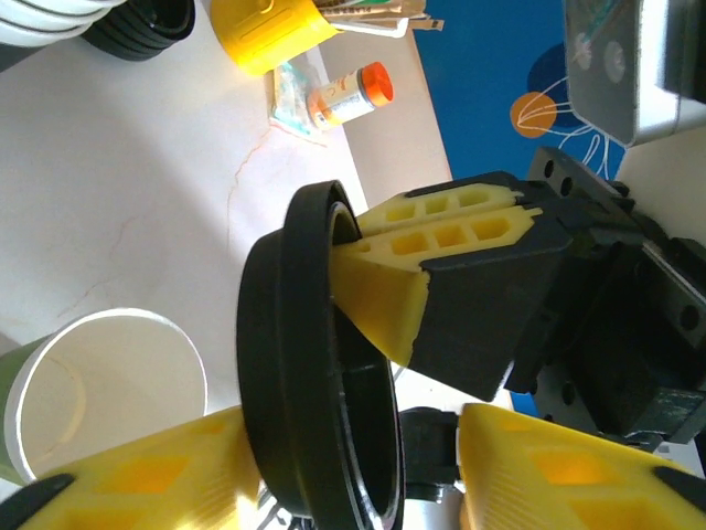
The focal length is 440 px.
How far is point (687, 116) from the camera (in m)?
0.102
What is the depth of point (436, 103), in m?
0.655
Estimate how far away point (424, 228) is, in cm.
13.1
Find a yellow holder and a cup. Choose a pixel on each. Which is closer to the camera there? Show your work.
Yellow holder: at (260, 33), depth ~ 44.2 cm
Cup: at (118, 378), depth ~ 25.0 cm
Depths: 25.0 < 44.2
Answer: cup
